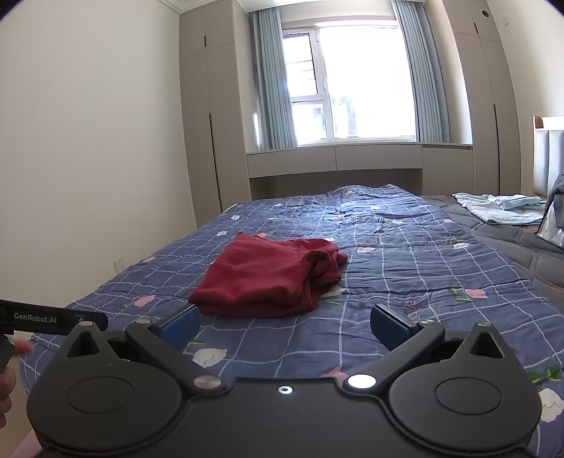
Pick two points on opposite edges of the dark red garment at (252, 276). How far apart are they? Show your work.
Real size ≈ 23.0 cm
Edge pixels: (206, 273), (338, 282)
Apparent size = √((338 - 206)² + (282 - 273)²) = 132 px
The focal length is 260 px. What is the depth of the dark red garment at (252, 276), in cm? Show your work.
Distance = focal length · real size / apparent size = 260 · 23.0 / 132 = 45.3 cm
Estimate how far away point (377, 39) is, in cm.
200.0
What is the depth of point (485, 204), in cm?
98.9
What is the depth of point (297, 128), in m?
2.437
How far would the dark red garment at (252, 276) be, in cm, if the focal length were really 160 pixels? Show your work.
Distance = focal length · real size / apparent size = 160 · 23.0 / 132 = 27.9 cm
